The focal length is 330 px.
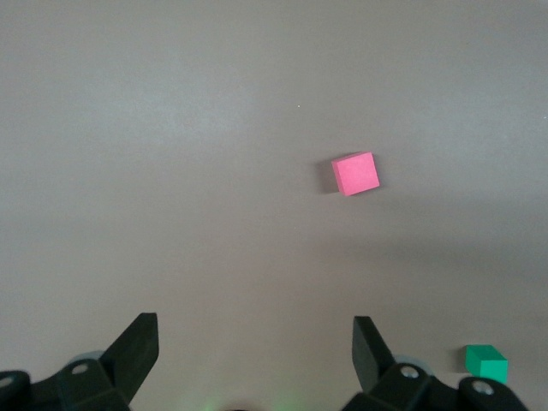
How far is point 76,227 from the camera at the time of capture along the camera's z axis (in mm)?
638

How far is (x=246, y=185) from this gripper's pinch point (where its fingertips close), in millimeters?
466

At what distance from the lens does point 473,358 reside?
2.083 feet

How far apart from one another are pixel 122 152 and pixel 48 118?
14.9cm

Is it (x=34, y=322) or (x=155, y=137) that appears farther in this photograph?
(x=34, y=322)

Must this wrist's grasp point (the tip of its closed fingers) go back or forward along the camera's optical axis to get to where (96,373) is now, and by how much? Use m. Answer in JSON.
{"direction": "back", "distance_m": 0.062}

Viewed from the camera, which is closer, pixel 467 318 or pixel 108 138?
pixel 108 138

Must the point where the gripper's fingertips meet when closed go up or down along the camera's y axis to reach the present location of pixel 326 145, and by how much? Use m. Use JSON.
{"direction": "up", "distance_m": 0.176}

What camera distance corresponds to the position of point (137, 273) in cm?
65.1

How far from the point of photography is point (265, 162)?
1.993 feet

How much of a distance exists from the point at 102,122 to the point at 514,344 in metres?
0.903

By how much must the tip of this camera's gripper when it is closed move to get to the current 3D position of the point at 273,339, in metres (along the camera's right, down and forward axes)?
(0.004, 0.201, 0.504)

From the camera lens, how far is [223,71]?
582 mm

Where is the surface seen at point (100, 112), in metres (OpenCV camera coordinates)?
(-0.321, -0.176, 0.600)

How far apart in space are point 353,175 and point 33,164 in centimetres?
58.9

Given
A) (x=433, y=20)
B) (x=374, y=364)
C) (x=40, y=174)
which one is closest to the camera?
(x=374, y=364)

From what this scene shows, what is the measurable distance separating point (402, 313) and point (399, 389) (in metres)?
0.613

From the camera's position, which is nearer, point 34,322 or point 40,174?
point 40,174

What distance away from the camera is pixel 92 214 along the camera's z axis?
63.3 centimetres

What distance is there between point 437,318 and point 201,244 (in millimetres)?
484

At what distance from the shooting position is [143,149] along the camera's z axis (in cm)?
60.9

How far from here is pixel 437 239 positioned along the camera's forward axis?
2.047 feet

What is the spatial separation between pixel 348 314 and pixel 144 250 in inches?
16.54

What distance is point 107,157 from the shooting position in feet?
2.014

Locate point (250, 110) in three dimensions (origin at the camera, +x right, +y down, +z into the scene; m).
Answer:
(-0.047, -0.177, 0.593)

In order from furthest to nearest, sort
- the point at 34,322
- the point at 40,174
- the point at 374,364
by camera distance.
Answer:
1. the point at 34,322
2. the point at 40,174
3. the point at 374,364

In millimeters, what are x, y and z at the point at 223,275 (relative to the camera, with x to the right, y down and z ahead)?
(-103, 129, 647)
